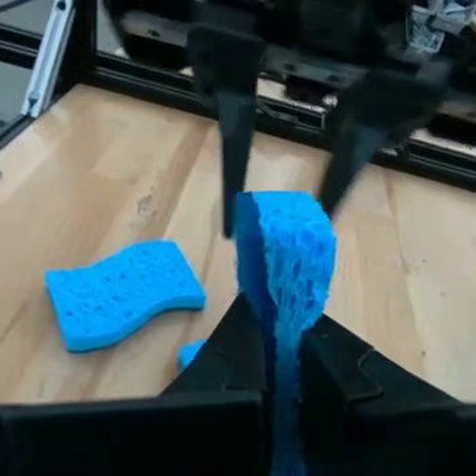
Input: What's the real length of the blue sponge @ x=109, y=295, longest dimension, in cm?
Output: Around 10.2cm
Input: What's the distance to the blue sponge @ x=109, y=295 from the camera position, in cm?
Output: Around 30.4cm
